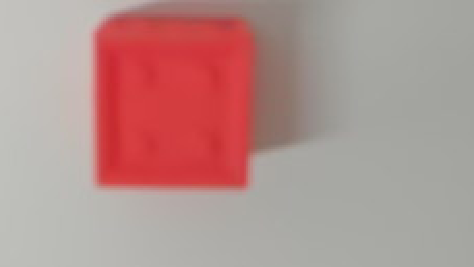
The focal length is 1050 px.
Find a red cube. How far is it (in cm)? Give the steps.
Pixel: (170, 75)
Endpoints: (98, 102), (251, 102)
Span in pixels = 251 - 98 = 153 px
True span ≈ 5.2 cm
Depth = focal length · true span / span in pixels = 1050 · 5.2 / 153 = 35.7 cm
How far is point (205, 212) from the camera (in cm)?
41.9
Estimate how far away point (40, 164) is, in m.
0.414
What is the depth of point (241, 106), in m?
0.359
